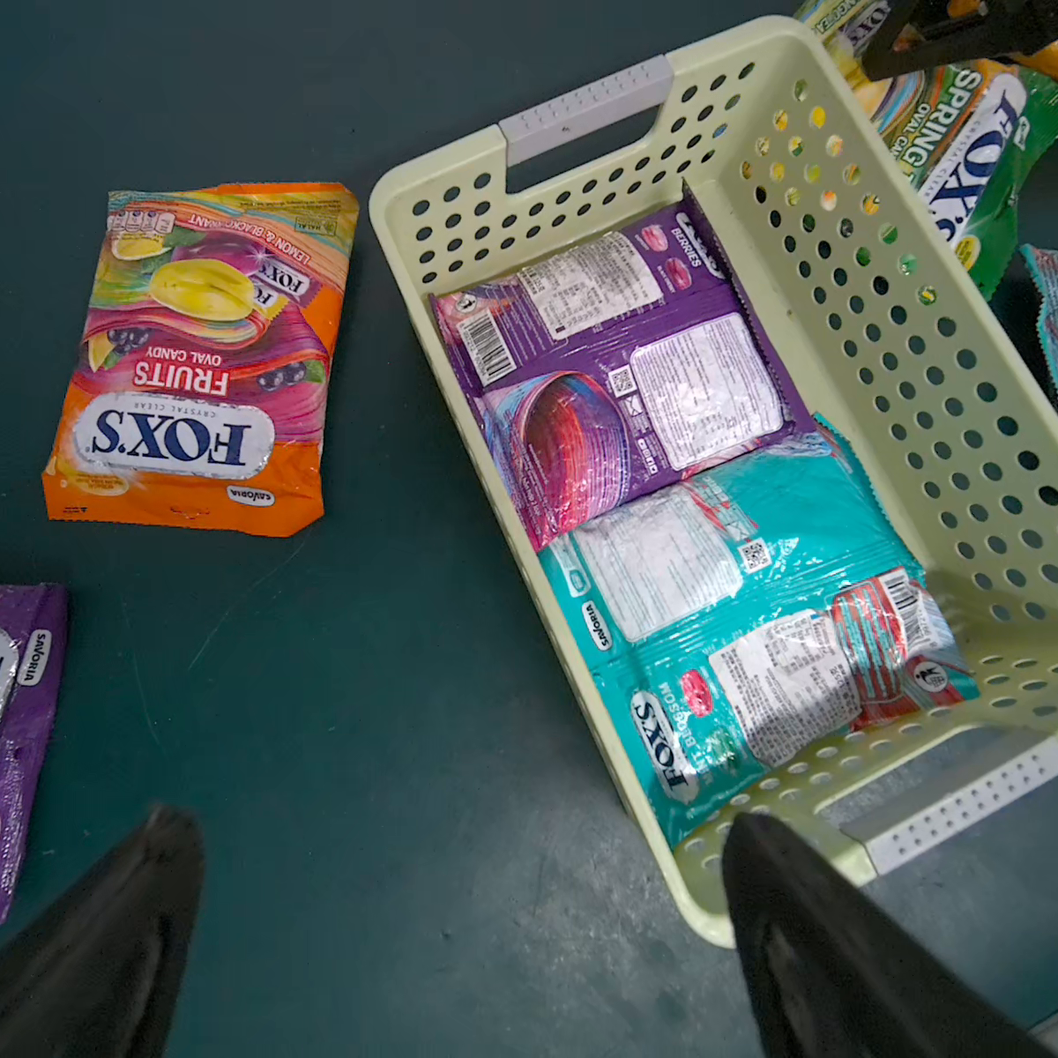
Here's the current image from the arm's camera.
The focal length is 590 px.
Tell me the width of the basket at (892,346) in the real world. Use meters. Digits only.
0.21
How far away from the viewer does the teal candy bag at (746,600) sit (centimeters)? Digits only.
26
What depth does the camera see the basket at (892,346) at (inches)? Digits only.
11
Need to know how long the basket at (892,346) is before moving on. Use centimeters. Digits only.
29
